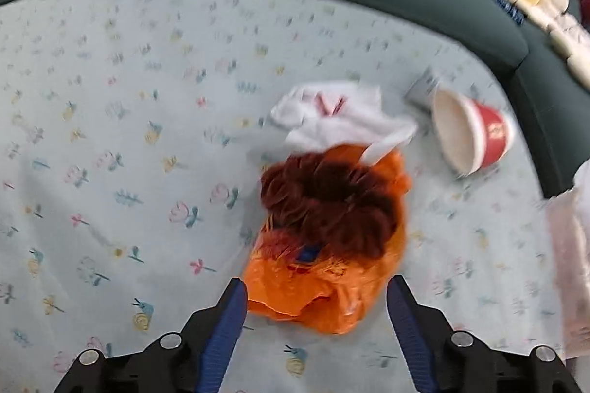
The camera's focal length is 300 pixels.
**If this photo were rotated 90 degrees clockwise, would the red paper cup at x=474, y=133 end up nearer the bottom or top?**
bottom

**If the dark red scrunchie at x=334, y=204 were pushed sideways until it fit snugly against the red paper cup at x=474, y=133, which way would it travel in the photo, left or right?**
right

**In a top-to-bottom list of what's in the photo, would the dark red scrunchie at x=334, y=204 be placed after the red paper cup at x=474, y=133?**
yes

